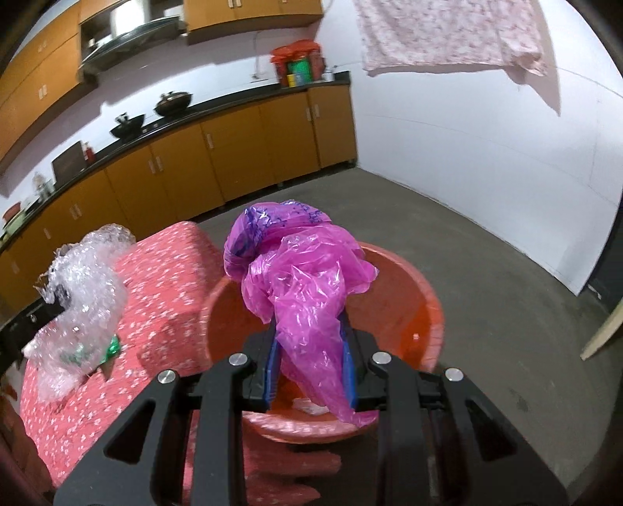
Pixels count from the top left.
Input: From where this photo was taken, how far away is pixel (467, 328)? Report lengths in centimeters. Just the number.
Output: 67.3
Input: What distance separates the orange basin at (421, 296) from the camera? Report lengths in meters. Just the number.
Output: 0.258
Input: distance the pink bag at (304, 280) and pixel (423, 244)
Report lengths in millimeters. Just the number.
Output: 1110
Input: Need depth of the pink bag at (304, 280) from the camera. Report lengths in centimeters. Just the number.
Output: 9.7
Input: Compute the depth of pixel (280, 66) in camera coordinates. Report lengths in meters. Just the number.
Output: 1.610
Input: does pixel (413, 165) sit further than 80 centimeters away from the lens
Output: Yes
